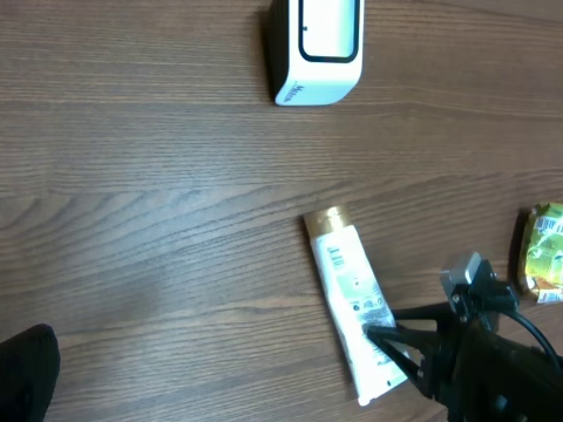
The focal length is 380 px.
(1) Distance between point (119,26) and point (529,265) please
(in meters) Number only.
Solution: 0.588
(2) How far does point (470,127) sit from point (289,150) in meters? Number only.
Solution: 0.299
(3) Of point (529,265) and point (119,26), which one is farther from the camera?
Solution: point (529,265)
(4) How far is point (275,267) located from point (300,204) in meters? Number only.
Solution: 0.077
